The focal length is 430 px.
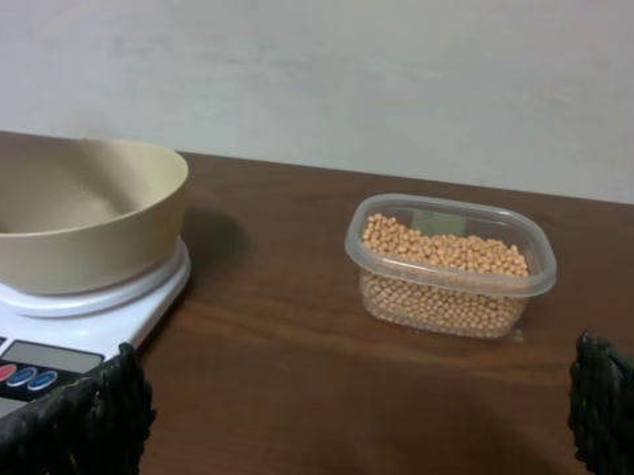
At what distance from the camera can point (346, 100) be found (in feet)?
1.89

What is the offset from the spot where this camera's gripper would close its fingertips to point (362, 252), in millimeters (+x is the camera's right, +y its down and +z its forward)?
(26, -23, 215)

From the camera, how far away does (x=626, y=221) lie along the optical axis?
20.29 inches

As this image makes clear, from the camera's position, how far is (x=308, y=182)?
1.917 feet

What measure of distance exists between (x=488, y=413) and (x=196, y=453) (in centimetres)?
18.6

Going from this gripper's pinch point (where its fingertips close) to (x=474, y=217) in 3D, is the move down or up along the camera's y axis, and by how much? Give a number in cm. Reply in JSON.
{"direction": "up", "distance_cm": 5.3}

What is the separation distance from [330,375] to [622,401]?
0.818 feet

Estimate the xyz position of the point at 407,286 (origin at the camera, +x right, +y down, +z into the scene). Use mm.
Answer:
(68, 37, 316)

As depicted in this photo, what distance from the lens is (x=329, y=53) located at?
0.55m

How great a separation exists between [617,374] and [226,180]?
0.55 meters

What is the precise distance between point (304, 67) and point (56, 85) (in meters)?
0.37

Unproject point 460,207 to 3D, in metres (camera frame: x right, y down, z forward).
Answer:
(0.130, -0.027, 0.380)

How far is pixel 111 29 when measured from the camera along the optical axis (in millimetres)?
590

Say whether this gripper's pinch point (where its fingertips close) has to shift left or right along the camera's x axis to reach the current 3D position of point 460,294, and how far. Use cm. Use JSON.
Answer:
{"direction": "right", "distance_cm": 9.8}

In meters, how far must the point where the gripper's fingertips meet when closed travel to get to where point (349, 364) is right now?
0.23

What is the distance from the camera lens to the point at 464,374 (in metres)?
0.31

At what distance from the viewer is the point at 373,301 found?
1.132ft

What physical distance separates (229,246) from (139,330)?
0.488 ft

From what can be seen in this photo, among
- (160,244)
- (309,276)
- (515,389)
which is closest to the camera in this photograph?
(515,389)

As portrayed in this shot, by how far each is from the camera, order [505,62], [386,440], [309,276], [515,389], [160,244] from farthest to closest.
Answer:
[505,62]
[309,276]
[160,244]
[515,389]
[386,440]

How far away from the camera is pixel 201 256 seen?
428 mm

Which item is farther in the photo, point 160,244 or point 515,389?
point 160,244

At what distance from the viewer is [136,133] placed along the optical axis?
665 millimetres

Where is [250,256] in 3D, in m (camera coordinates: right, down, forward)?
(-0.065, 0.019, 0.429)

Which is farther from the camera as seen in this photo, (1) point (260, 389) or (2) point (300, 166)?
(2) point (300, 166)

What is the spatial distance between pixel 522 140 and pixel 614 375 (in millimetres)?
551
